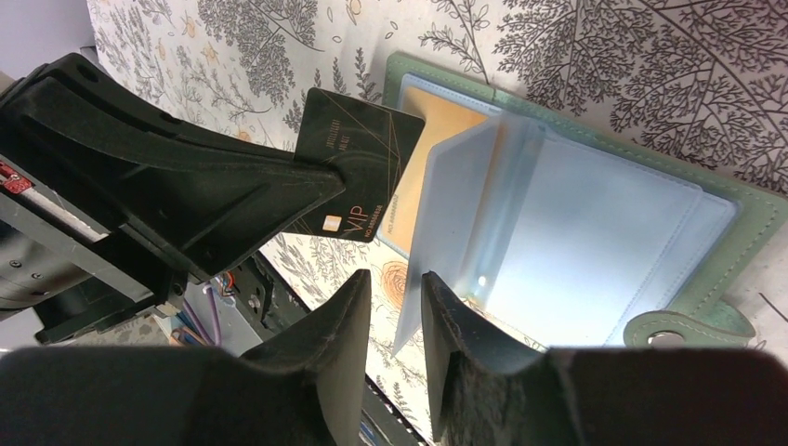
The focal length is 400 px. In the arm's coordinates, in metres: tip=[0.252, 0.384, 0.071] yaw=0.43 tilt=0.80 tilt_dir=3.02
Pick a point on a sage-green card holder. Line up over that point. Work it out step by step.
Sage-green card holder: pixel (682, 321)
Going straight down, the gripper lands at: (456, 236)
Error right in the image ≈ 0.086 m
Error up in the image ≈ -0.002 m
Image right, in the arm's axes = (cos(yaw), sin(yaw)) = (cos(0.43), sin(0.43)) = (0.909, 0.417)
Image up, in the arm's axes = (-sin(yaw), cos(yaw)) = (-0.417, 0.909)
Move = error right × image right + error up × image up = 0.086 × (0.909, 0.417) + (-0.002) × (-0.417, 0.909) = (0.079, 0.034) m
Target = tip + move = (0.252, 0.384) + (0.079, 0.034) = (0.331, 0.418) m
Distance to move = √(0.079² + 0.034²) = 0.086 m
Lined up already (within 0.02 m)? 0.086 ≥ 0.02, so no
